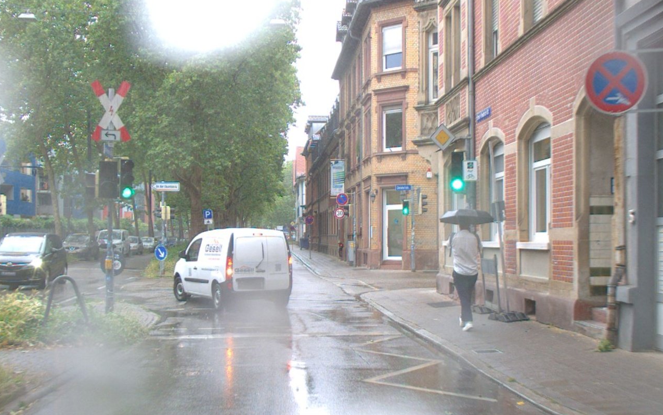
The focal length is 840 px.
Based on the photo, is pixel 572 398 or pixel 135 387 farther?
pixel 135 387

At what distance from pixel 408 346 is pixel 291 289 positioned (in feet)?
23.1

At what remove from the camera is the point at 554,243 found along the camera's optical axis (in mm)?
13671

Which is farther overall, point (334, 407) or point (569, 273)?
point (569, 273)

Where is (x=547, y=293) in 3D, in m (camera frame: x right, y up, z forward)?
(3.54, -1.34, 13.79)

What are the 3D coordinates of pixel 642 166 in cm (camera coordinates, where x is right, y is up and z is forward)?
(380, 47, 1037)

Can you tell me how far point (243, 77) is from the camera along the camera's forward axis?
43.5 metres

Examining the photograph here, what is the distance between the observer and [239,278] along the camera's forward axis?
61.0 feet

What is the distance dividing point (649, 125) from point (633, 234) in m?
1.31

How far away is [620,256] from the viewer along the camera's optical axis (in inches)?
424

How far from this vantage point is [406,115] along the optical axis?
36301 mm

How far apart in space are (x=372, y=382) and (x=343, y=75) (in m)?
43.9

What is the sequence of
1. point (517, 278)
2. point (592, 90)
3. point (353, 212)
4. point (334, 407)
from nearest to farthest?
point (334, 407) → point (592, 90) → point (517, 278) → point (353, 212)

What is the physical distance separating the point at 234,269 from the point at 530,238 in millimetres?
6671

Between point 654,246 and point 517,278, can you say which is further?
point 517,278

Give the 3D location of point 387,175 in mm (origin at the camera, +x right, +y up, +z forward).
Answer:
(2425, 1334, 36824)

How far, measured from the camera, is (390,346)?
12477 millimetres

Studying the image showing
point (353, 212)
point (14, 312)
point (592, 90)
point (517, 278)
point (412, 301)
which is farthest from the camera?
point (353, 212)

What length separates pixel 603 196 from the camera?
41.0 ft

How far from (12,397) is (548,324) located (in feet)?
28.9

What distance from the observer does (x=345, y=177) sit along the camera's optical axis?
50398 mm

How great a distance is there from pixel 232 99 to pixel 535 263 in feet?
107

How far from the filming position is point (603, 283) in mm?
12497
